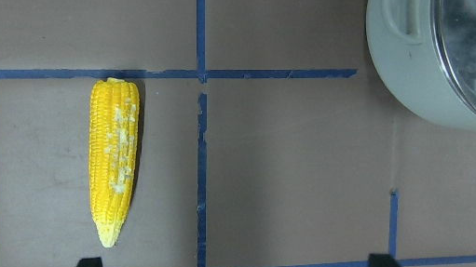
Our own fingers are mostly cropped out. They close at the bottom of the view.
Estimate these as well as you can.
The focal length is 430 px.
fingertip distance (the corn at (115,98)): 0.310 meters
